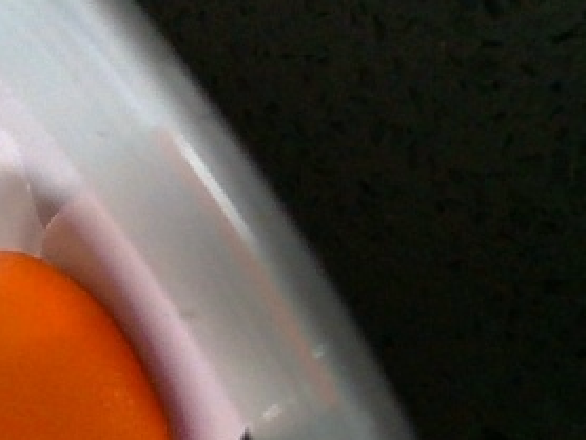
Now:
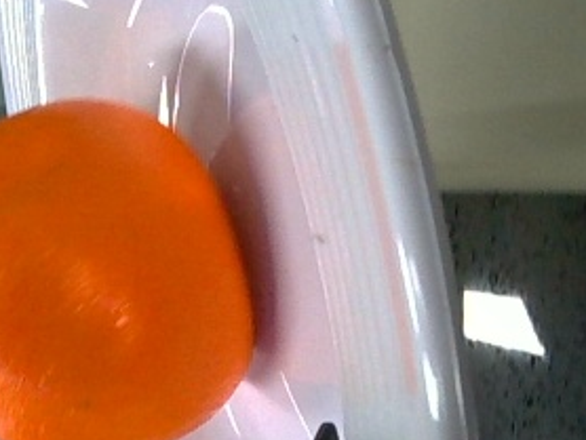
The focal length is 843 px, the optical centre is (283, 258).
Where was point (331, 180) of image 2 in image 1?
moved
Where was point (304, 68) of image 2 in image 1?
moved
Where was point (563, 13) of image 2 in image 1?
out of view
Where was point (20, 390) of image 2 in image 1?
moved
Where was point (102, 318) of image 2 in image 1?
moved
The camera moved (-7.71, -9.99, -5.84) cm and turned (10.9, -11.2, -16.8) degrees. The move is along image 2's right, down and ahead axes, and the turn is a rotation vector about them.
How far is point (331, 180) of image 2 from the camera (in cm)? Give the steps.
Same point in image 1: it moved, so can't triangulate
Estimated depth ≈ 7.2 cm
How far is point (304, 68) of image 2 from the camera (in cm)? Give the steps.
Same point in image 1: it moved, so can't triangulate
Estimated depth ≈ 7.1 cm
